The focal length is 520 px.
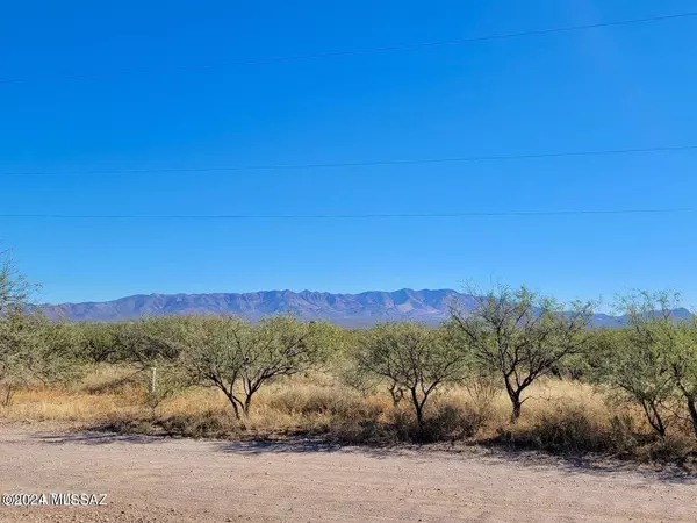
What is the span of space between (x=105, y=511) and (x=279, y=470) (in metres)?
3.30

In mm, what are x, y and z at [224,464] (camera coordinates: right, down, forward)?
(-2564, 4202, 10805)

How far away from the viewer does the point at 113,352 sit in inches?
1303

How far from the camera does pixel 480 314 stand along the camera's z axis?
14594 mm

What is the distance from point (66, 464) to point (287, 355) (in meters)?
6.32

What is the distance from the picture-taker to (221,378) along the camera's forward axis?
592 inches

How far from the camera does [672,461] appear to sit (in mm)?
10359

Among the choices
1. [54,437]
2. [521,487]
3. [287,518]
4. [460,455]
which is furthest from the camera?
[54,437]

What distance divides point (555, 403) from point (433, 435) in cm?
365

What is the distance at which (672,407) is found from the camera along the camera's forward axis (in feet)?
38.1

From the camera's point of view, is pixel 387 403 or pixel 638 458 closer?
pixel 638 458

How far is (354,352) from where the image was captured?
1529cm

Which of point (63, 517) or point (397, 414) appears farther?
point (397, 414)

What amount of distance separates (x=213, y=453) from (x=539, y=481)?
22.7ft

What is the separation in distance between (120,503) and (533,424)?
360 inches

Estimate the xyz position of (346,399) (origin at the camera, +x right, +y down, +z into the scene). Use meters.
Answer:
(-0.05, 4.22, 15.98)

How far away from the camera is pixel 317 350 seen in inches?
669

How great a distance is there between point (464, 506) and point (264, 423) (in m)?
7.50

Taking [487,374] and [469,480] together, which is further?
[487,374]

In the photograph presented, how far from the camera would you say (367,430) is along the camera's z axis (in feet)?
42.6

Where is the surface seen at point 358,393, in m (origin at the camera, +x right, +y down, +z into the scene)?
(0.32, 4.30, 16.98)

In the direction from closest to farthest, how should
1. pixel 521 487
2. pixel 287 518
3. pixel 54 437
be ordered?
pixel 287 518, pixel 521 487, pixel 54 437

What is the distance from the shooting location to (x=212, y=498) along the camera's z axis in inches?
340
